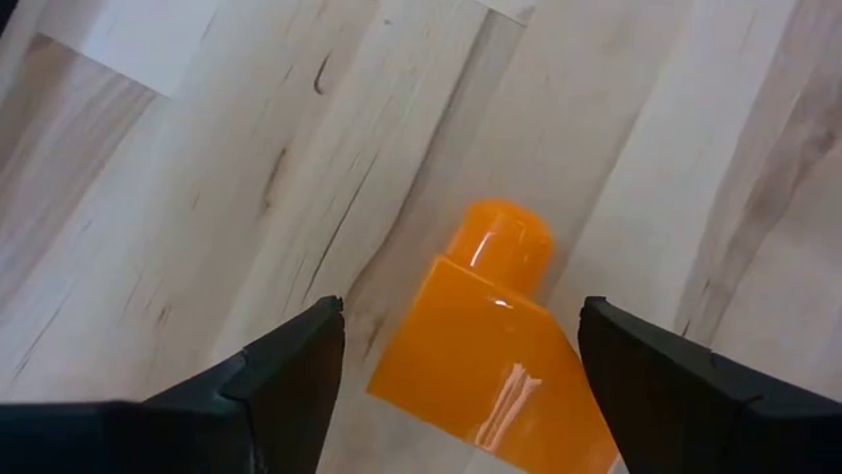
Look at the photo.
sideways and up-down TCP shift to the orange-yellow block (mm; use signs: + is right and down): (3, 5)
